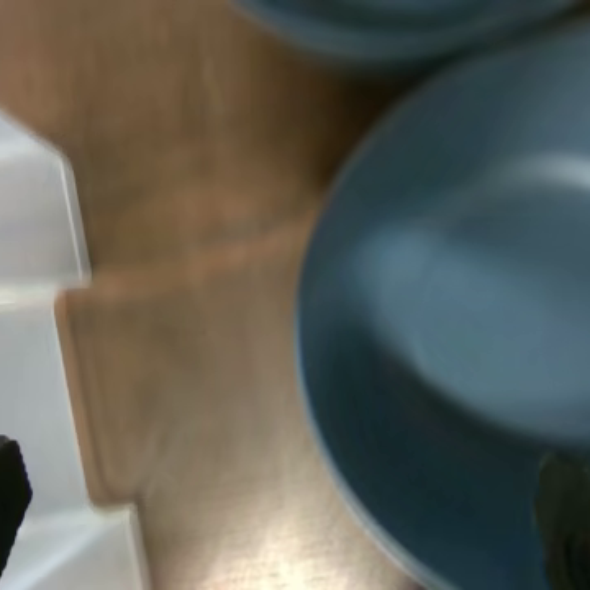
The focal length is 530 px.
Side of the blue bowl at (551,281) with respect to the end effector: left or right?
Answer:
I'd say right.
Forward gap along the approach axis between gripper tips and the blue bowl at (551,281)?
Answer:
Close to 5 in.
